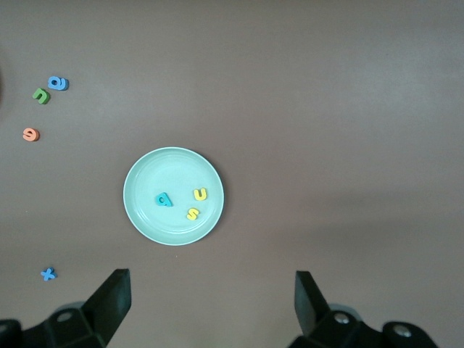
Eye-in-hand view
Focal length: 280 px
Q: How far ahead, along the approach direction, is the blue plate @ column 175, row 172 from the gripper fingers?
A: approximately 40.6 centimeters
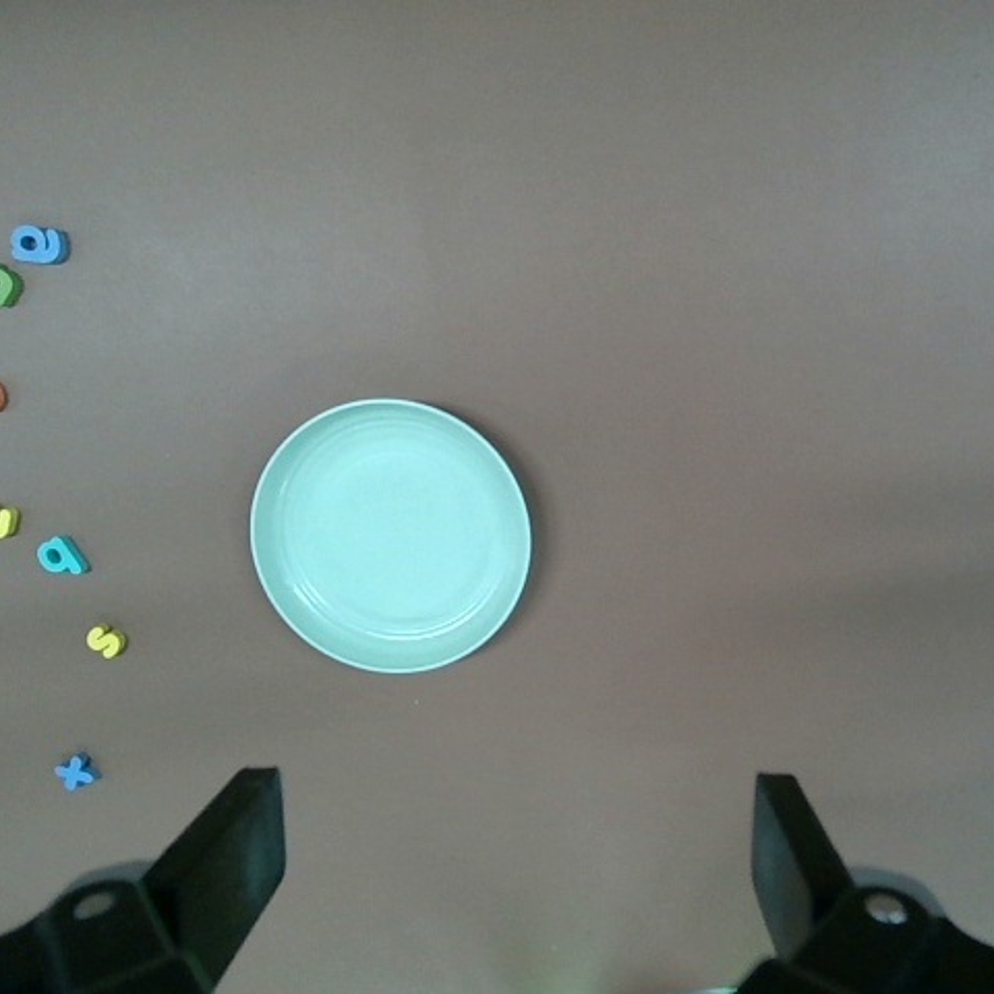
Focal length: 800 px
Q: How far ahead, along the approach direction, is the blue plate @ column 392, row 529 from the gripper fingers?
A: approximately 42.0 centimeters
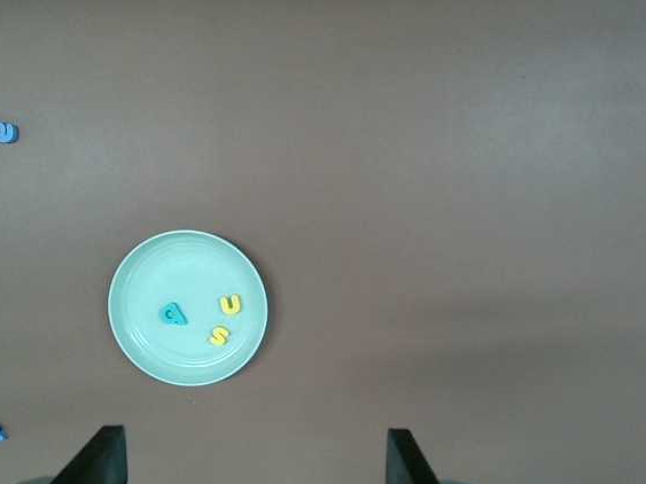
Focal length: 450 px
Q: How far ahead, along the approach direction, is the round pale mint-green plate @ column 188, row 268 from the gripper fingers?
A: approximately 40.5 centimeters
